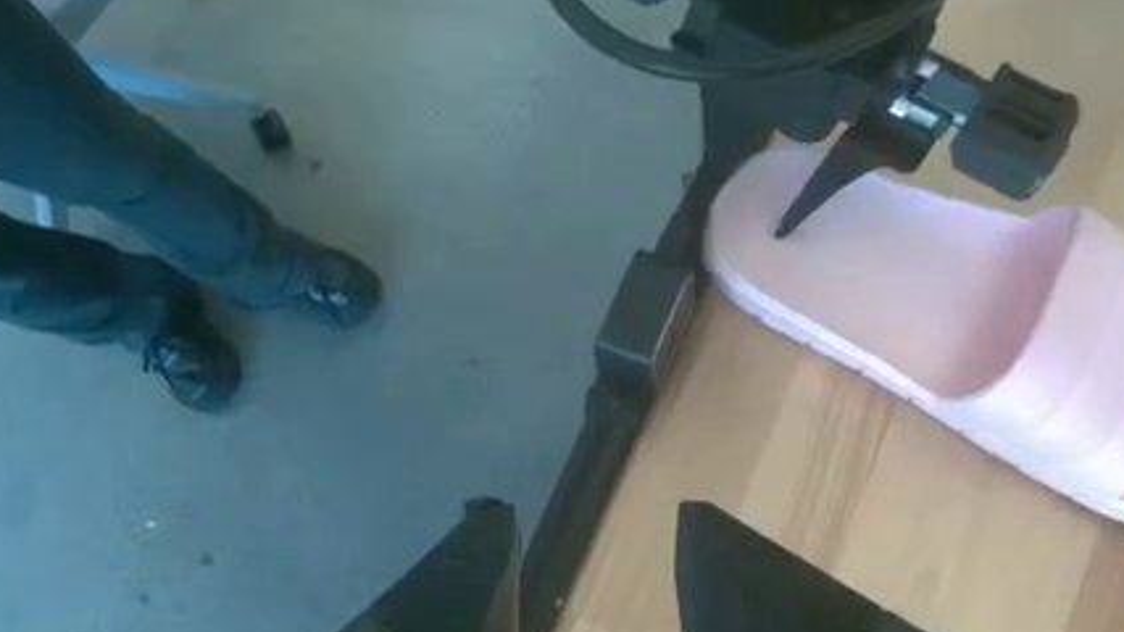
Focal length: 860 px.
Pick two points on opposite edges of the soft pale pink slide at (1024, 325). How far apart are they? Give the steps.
Actual span ≈ 9.6 cm
Endpoints: (962, 434), (1088, 215)
Span in pixels = √((1088 − 962)² + (434 − 215)²) = 253 px
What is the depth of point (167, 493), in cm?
121.7
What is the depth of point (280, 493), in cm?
120.1
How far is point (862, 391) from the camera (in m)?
0.38
